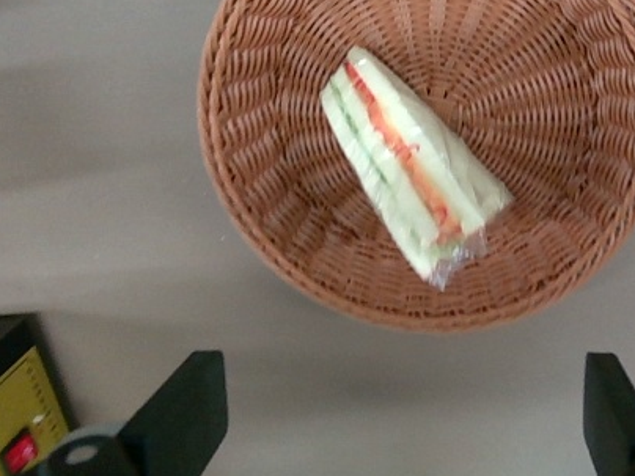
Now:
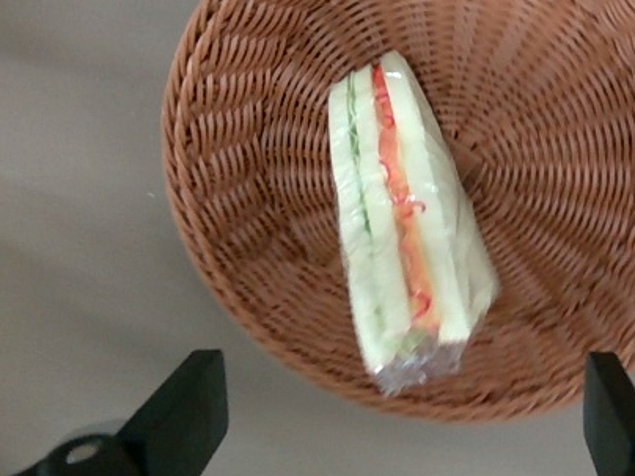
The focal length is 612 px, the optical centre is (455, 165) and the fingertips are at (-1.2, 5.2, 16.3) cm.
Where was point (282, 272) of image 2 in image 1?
[343, 254]
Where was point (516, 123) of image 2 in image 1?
[469, 62]
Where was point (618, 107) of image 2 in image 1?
[542, 18]
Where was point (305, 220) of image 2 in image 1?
[345, 207]
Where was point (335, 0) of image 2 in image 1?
[297, 28]
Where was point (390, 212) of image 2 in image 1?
[395, 161]
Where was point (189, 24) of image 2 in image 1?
[198, 88]
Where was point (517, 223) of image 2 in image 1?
[506, 141]
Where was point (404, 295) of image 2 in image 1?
[426, 213]
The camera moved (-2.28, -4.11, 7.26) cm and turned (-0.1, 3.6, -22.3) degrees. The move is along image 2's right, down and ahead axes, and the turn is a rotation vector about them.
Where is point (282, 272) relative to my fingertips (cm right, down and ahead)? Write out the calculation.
Same point in image 1: (343, 254)
Lens distortion: small
With the camera's turn undone = (343, 254) rotated by (0.1, -3.6, 22.3) degrees = (278, 197)
Shift in y = 197 - 272 = -75 px
Pixels from centre = 197 - 165 = 32 px
Depth = (focal length * move down - pixels from centre * move ahead) / shift = (612 * (-4.11) - 32 * 7.26) / (-75) = (-2515.32 - 232.32) / (-75) = -2747.64 / (-75) = 36.6 cm
Right of the camera = (x - centre x) * depth / focal length = (282 - 455) * 36.6 / 612 = -10.3 cm
Down from the camera = (y - centre y) * depth / focal length = (272 - 165) * 36.6 / 612 = 6.4 cm
From the fingertips = (right, down, depth) - fingertips = (-10.3, 6.4, 36.6) - (-1.2, 5.2, 16.3) = (-9.1, 1.2, 20.3) cm
Is that point where the fingertips would close? no
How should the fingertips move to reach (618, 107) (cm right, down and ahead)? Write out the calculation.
Same point in image 1: (542, 18)
Lens distortion: small
With the camera's turn undone = (542, 18) rotated by (0.1, -3.6, 22.3) degrees = (553, 55)
Shift in x = 553 - 618 = -65 px
Pixels from centre = 553 - 455 = 98 px
Depth = (focal length * move right - pixels from centre * move ahead) / shift = (612 * (-2.28) - 98 * 7.26) / (-65) = (-1395.36 - 711.48) / (-65) = -2106.84 / (-65) = 32.4 cm
Right of the camera = (x - centre x) * depth / focal length = (618 - 455) * 32.4 / 612 = 8.6 cm
Down from the camera = (y - centre y) * depth / focal length = (107 - 165) * 32.4 / 612 = -3.1 cm
From the fingertips = (right, down, depth) - fingertips = (8.6, -3.1, 32.4) - (-1.2, 5.2, 16.3) = (9.8, -8.3, 16.1) cm
Is that point where the fingertips would close? no
